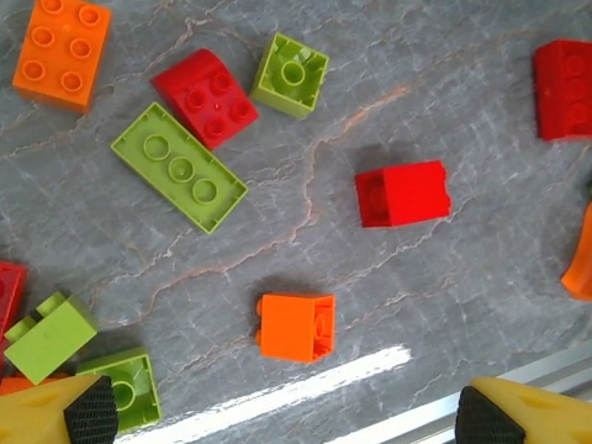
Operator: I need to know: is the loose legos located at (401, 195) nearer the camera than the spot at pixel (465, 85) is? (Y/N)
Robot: Y
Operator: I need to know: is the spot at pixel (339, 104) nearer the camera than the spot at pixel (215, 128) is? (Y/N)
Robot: N
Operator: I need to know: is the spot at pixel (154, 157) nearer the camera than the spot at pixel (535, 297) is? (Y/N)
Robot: Y
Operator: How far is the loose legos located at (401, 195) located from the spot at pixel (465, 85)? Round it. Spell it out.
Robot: eleven centimetres
